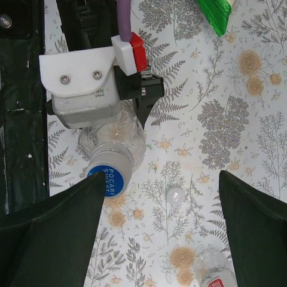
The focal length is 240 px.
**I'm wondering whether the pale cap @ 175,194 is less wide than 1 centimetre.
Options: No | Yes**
No

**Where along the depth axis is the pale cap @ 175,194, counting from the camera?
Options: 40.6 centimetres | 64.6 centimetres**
40.6 centimetres

